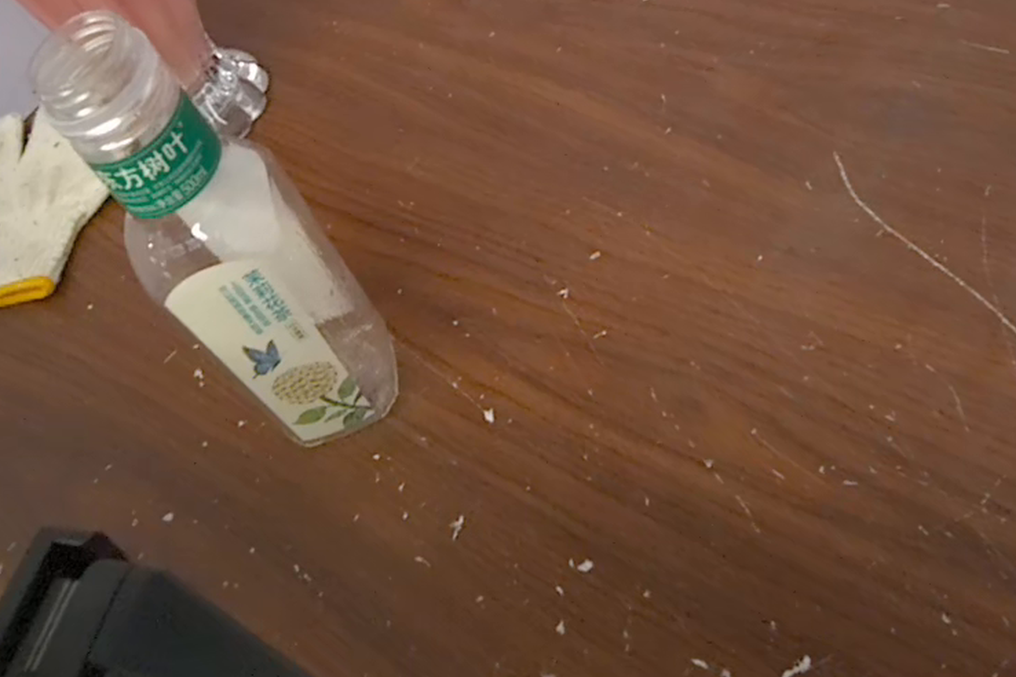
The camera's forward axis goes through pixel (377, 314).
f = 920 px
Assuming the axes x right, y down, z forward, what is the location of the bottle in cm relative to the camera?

-7.6, -2.3, 34.2

